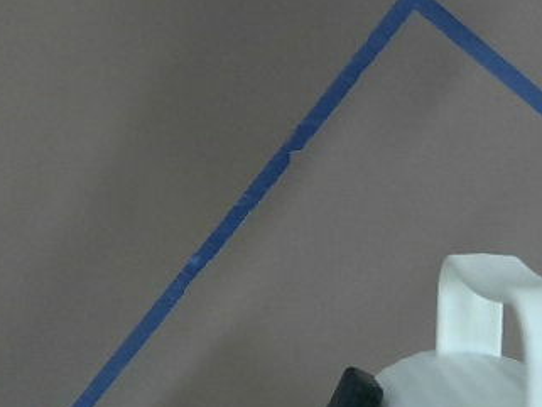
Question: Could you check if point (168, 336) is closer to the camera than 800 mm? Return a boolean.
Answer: true

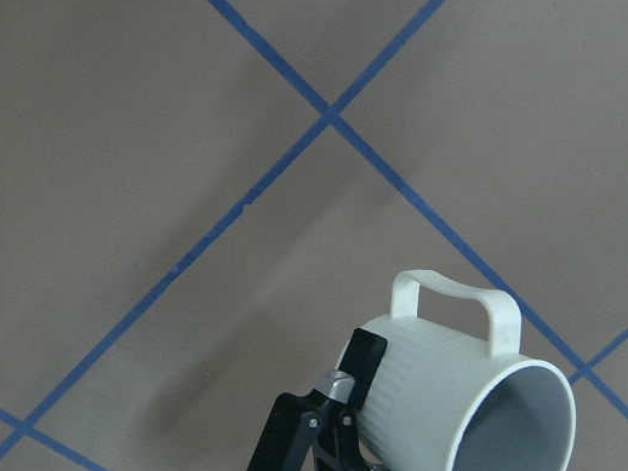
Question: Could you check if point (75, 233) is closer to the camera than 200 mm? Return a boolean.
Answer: false

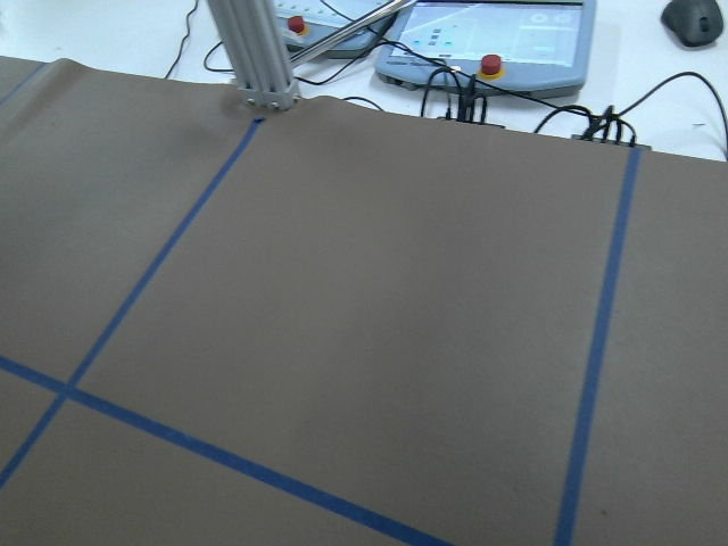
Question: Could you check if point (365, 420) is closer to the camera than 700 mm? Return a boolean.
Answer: true

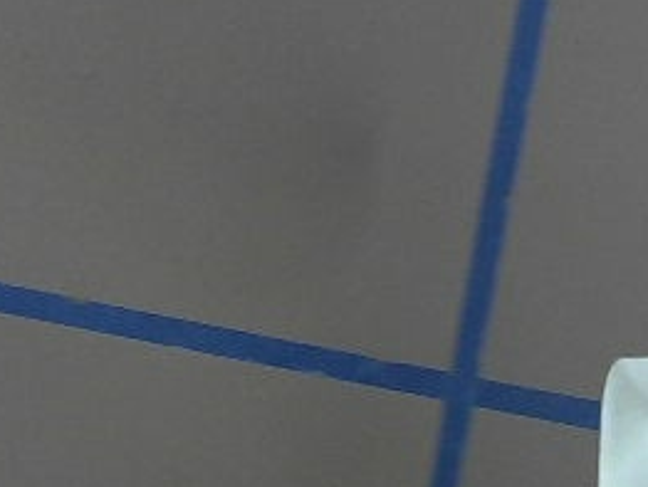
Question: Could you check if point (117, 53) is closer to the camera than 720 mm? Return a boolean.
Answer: true

